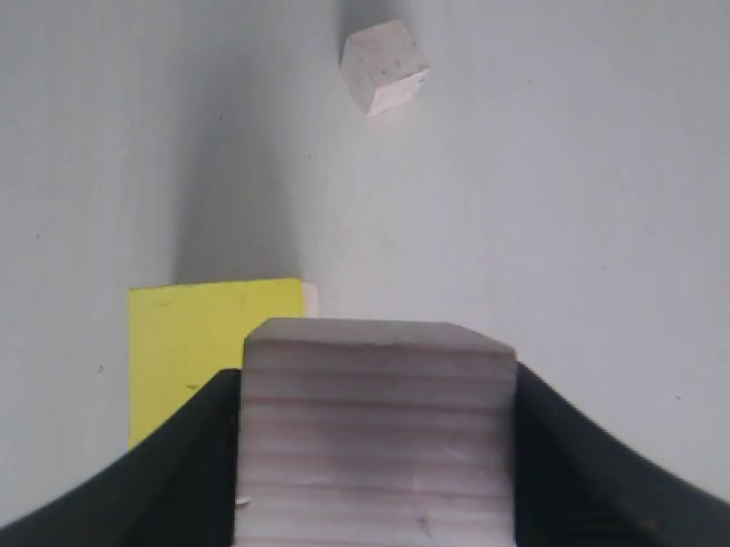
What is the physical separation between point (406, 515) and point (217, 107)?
1.142 feet

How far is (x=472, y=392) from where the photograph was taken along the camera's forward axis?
0.321 ft

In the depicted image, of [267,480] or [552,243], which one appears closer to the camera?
[267,480]

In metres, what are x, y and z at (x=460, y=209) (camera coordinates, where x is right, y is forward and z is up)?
(0.066, 0.384, 0.029)

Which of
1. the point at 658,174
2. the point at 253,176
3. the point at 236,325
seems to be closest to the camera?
the point at 236,325

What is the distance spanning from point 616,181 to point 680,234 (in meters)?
0.059

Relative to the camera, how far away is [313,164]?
374mm

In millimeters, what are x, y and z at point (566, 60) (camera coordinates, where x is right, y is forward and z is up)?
(154, 431, 145)

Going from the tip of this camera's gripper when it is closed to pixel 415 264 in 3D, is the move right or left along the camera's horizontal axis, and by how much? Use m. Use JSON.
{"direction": "right", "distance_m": 0.033}

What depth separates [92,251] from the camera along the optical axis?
1.103 ft

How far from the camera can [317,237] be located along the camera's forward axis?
0.361 metres

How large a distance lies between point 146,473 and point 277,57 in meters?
0.357

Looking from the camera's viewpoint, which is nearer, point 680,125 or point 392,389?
point 392,389

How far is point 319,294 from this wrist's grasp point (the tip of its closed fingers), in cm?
23.3

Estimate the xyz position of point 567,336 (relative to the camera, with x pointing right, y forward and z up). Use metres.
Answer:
(0.134, 0.372, -0.056)

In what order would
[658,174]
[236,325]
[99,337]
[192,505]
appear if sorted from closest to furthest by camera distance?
1. [192,505]
2. [236,325]
3. [99,337]
4. [658,174]

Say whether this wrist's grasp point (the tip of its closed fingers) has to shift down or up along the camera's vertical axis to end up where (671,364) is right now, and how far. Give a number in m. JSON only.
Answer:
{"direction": "down", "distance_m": 0.041}

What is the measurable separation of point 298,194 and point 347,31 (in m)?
0.131

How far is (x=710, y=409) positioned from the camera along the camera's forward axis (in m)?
0.376

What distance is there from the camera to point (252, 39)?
39.2cm

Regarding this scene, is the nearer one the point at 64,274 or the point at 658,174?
the point at 64,274

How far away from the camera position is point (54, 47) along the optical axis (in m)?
0.366

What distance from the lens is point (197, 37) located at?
38.5 cm

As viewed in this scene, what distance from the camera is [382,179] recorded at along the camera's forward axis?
1.246 ft

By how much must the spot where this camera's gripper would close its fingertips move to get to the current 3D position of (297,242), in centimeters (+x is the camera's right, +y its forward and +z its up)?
(-4.4, 23.8, 4.0)

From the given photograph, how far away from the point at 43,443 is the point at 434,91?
32.7 cm

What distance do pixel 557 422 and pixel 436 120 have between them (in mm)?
333
